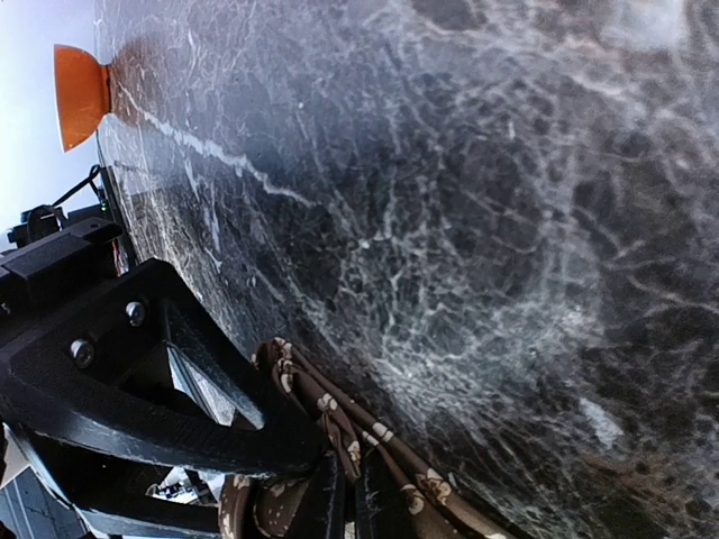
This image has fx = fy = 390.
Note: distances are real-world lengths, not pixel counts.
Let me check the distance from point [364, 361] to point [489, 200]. 4.9 centimetres
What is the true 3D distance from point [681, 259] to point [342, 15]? 6.5 centimetres
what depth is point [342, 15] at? 5.9 centimetres
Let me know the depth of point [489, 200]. 5.0 centimetres
